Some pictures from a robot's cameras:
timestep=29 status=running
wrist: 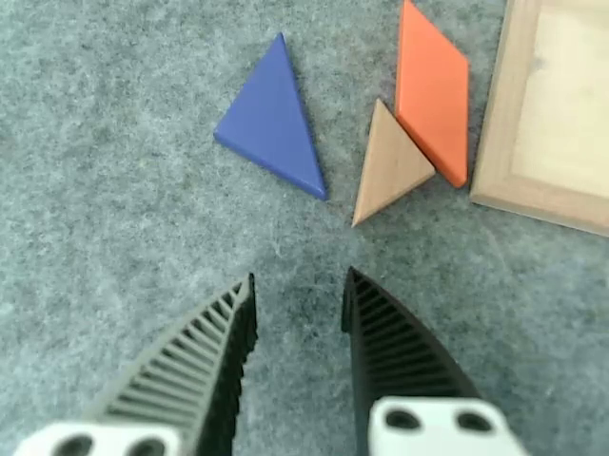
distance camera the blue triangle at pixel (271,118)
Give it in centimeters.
16.0 cm
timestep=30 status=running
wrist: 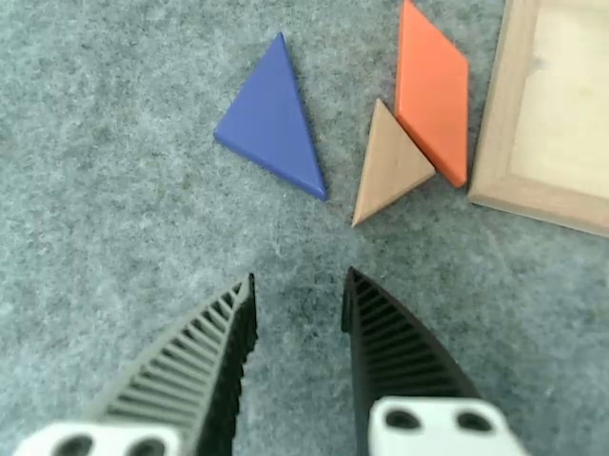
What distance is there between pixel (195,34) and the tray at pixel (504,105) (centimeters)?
12.0 cm
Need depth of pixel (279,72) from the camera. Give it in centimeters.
16.0 cm
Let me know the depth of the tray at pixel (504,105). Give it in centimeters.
15.7 cm
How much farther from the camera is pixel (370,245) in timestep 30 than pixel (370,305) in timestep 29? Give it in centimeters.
4.3 cm
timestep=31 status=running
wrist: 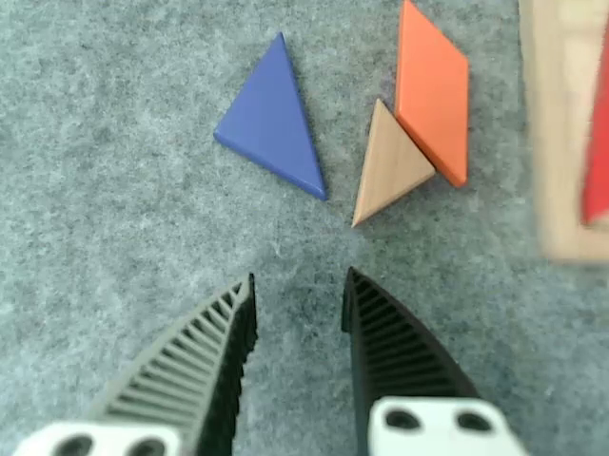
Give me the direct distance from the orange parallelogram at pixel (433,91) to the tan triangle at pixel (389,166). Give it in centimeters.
3.4 cm
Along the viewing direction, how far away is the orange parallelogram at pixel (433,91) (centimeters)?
15.3 cm
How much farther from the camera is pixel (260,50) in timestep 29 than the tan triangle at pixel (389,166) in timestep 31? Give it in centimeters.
3.0 cm
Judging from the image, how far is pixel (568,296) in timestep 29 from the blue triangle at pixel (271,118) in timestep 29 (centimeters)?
12.4 cm
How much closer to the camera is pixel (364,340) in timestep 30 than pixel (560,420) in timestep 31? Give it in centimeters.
4.6 cm
